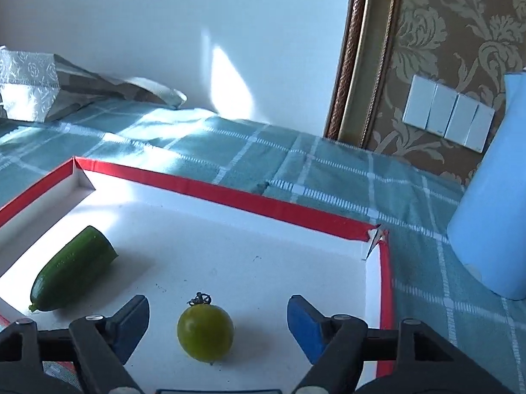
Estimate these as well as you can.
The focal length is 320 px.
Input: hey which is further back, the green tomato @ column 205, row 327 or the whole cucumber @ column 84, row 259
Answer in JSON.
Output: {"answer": "whole cucumber"}
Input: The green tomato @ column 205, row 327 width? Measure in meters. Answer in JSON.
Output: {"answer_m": 0.035}
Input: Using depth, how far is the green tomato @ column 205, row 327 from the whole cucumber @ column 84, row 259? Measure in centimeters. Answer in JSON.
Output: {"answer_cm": 9.9}
